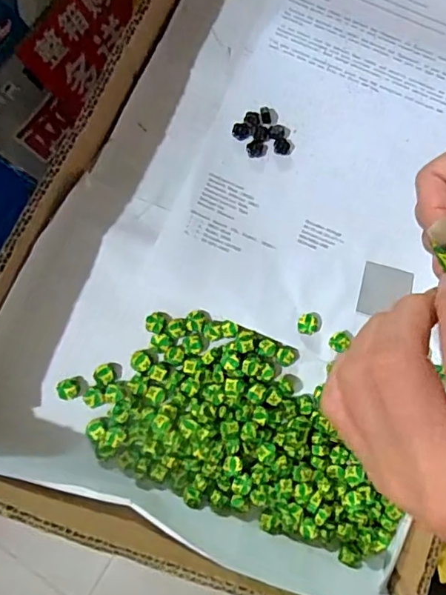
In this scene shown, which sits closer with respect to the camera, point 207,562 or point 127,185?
point 207,562

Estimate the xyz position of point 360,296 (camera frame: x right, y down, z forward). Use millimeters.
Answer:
(94, -1, 353)

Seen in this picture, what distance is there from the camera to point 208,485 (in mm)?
338

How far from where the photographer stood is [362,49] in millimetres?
361

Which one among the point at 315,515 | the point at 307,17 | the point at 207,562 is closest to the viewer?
the point at 207,562

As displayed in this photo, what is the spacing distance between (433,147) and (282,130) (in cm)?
10.9

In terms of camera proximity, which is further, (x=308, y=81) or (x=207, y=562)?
(x=308, y=81)

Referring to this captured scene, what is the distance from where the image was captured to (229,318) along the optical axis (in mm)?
346

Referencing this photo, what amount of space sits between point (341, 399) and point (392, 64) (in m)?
0.275

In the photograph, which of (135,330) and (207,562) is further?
(135,330)

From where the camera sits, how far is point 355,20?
362 mm

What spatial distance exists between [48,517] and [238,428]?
10.7 cm

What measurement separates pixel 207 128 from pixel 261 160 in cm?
4.4

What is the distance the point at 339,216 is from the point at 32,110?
273 mm

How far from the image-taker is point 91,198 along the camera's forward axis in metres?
0.349

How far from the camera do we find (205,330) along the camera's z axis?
0.346 meters

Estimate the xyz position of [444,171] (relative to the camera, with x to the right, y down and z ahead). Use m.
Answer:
(0.096, -0.054, 0.214)

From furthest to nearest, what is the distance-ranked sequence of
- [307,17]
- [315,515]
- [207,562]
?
[307,17]
[315,515]
[207,562]

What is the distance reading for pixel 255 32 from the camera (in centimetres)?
36.4

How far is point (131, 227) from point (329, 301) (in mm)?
140

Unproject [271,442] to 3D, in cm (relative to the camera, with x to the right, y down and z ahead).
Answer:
(3.1, 8.8, 33.5)

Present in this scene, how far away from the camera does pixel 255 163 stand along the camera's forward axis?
36.2cm

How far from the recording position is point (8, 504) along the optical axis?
29.1 centimetres
